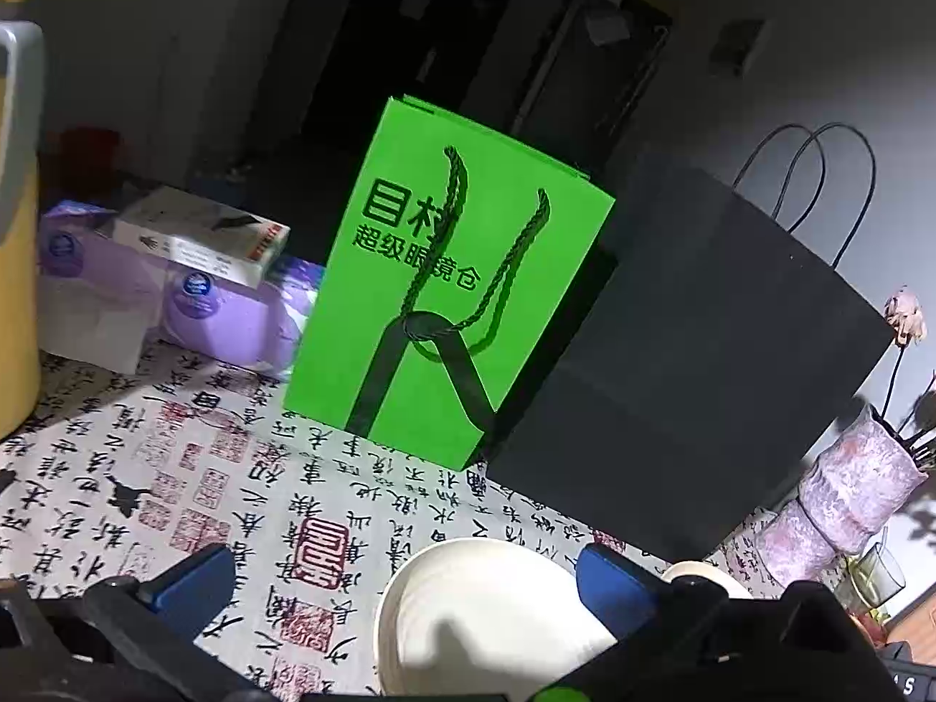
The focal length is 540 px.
<question>Pick the green bag at pixel (446,283) as your reference: is the purple tissue packs to the left or to the right in the frame?
[a] left
[b] right</question>
<answer>[a] left</answer>
<question>Is the green bag at pixel (446,283) under 9.7 centimeters across?
[a] No
[b] Yes</question>
<answer>[a] No</answer>
